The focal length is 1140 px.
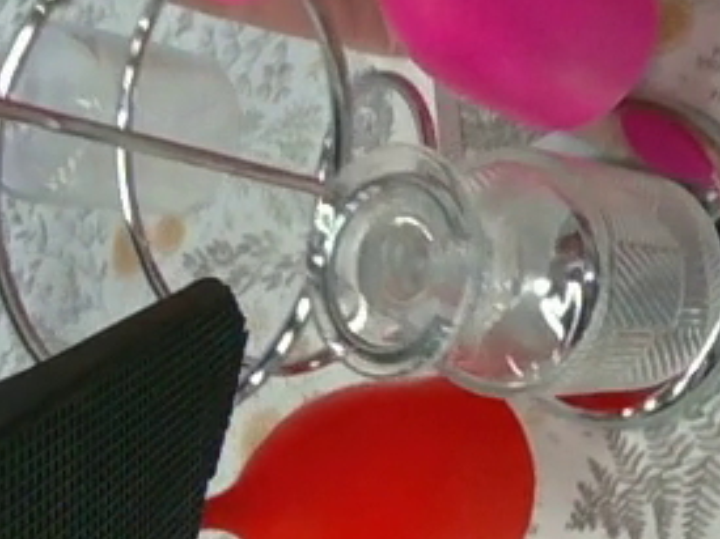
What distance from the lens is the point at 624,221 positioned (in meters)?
0.31

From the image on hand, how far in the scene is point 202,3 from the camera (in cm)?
43.9

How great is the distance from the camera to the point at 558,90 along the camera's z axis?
0.40m

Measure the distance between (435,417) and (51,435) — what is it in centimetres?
32.1

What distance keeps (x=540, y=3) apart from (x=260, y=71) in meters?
0.34

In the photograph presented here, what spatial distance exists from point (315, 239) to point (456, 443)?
15.6cm

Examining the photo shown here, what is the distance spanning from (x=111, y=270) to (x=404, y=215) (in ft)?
1.74

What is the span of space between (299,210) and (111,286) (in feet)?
0.58

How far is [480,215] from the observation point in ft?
0.90

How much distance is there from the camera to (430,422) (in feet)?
1.36

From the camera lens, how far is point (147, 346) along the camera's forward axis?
123mm

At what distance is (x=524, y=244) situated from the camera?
11.34 inches

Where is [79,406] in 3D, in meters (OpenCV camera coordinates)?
(-0.024, 0.012, 0.108)

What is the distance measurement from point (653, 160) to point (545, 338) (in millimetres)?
197

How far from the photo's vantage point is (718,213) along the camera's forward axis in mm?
450

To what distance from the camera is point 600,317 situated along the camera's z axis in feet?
1.00

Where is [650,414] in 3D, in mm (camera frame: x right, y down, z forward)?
(125, 63, 482)

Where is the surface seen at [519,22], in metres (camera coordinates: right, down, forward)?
(0.054, -0.084, 0.378)
